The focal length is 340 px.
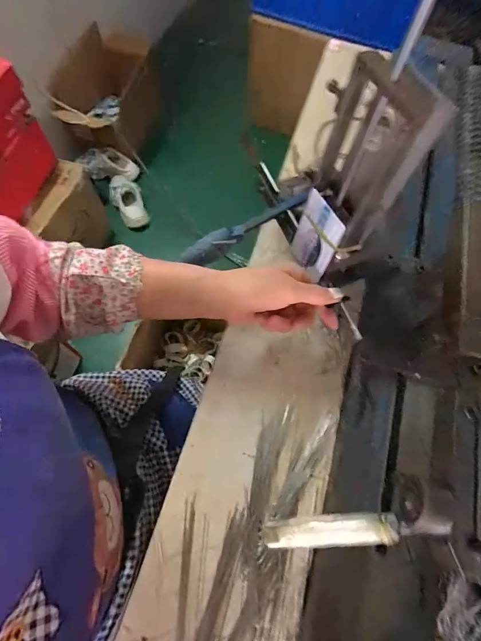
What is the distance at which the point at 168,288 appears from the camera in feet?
1.065

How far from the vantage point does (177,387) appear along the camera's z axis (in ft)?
1.691

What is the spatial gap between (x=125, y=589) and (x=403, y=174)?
0.445 m

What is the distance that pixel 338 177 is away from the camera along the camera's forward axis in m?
0.297

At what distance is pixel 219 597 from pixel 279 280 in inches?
12.25

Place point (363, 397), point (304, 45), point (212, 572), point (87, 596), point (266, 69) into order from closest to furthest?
1. point (87, 596)
2. point (212, 572)
3. point (363, 397)
4. point (304, 45)
5. point (266, 69)

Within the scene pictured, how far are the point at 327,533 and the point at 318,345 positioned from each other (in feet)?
0.719

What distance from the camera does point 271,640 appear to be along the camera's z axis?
311 millimetres

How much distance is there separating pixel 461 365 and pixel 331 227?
155 mm

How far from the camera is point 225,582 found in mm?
326

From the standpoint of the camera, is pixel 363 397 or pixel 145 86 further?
pixel 145 86

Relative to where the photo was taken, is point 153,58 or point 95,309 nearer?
point 95,309

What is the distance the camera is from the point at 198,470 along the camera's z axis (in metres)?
0.367

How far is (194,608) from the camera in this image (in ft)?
1.043

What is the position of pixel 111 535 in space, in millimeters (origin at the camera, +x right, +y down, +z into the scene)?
(-110, 184, 286)

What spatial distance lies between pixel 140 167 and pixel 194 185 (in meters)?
0.229

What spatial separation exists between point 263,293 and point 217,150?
1.288m

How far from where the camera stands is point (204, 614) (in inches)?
12.48

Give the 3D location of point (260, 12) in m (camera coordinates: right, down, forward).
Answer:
(0.065, -1.021, 1.110)

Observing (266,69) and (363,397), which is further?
(266,69)

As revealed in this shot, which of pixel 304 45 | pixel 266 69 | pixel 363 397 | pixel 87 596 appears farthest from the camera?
pixel 266 69

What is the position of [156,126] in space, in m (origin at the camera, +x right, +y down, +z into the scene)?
(-0.356, -0.825, 1.422)

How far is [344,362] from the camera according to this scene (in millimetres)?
411
